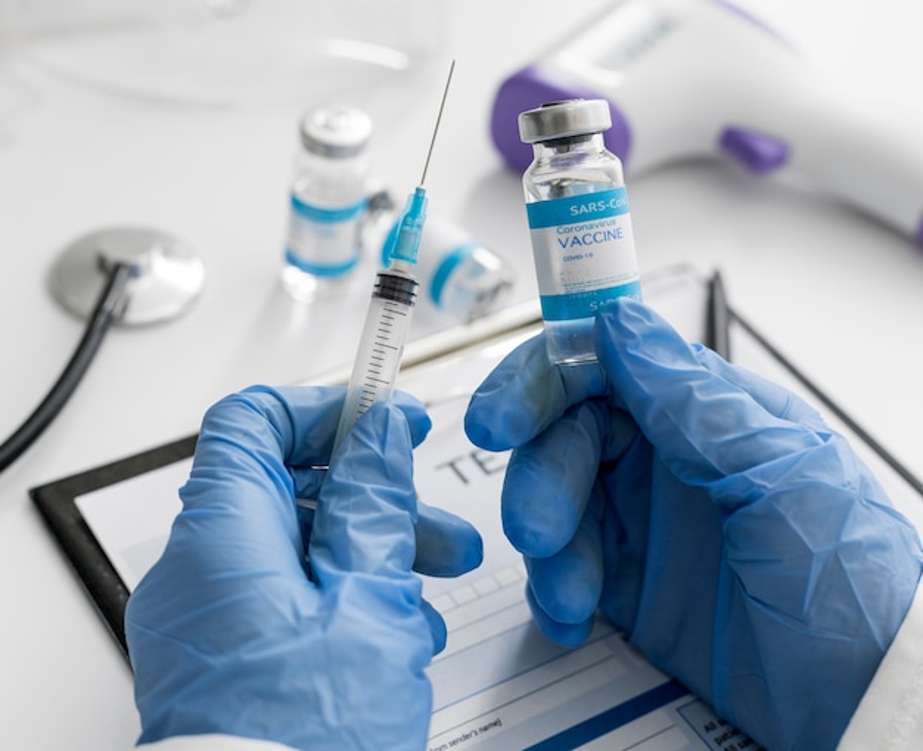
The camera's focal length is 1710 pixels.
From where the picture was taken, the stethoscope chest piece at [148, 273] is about 50.3 centimetres away.
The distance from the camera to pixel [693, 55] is 57.7 centimetres.
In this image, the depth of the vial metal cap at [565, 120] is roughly 37.6 centimetres.
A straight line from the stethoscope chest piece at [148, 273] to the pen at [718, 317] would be 17.1 centimetres long.
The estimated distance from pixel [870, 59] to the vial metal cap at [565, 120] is 32.1 centimetres.
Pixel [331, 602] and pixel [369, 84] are 28.2 centimetres apart.
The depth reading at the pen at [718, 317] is 51.5 centimetres.
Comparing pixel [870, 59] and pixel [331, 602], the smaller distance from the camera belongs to pixel [331, 602].
